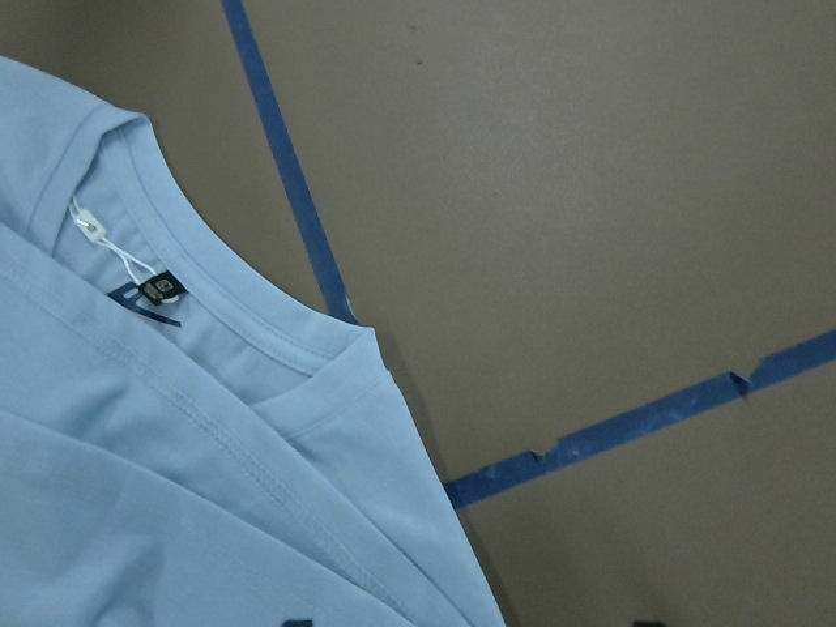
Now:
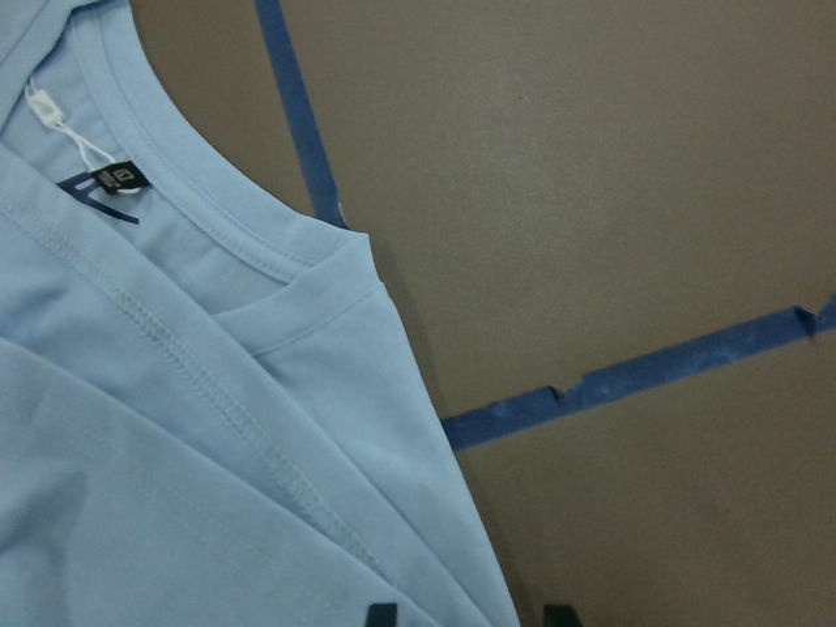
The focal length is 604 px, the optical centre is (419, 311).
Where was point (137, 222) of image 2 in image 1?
[179, 326]
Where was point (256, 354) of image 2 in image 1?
[290, 437]
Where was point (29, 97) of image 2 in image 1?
[74, 215]
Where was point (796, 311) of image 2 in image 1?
[731, 375]
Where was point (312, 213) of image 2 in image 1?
[326, 309]
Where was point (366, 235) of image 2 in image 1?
[372, 329]
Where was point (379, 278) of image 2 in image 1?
[385, 368]
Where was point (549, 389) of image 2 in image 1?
[530, 454]
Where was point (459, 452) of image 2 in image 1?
[460, 510]
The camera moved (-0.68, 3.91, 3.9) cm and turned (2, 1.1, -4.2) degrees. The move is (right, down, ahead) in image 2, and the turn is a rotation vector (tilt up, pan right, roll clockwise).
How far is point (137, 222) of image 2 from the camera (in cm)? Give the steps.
Same point in image 1: (179, 326)
Lens distortion: small
Without the rotation = (179, 326) rotated by (-2, -1.1, 4.2) degrees = (164, 329)
Disparity in y = 329 - 222 = 107 px
Pixels from centre = 329 - 311 = 18 px
Depth = (focal length · move down - pixels from centre · move ahead) / disparity = (604 · 3.91 - 18 · 3.9) / 107 = (2361.64 - 70.2) / 107 = 2291.44 / 107 = 21.4 cm
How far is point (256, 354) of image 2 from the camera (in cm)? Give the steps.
Same point in image 1: (290, 437)
Lens distortion: small
Without the rotation = (290, 437) rotated by (-2, -1.1, 4.2) degrees = (267, 449)
Disparity in y = 449 - 354 = 95 px
Pixels from centre = 449 - 311 = 138 px
Depth = (focal length · move down - pixels from centre · move ahead) / disparity = (604 · 3.91 - 138 · 3.9) / 95 = (2361.64 - 538.2) / 95 = 1823.44 / 95 = 19.2 cm
